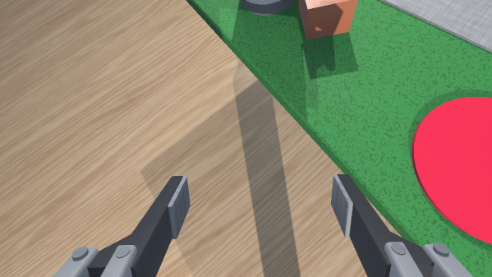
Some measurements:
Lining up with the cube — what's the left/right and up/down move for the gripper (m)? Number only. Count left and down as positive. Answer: (-0.054, -0.110)
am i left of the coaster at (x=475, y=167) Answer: yes
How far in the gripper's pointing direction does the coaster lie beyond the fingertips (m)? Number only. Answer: 0.027
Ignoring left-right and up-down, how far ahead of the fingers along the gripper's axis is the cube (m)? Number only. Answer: 0.090
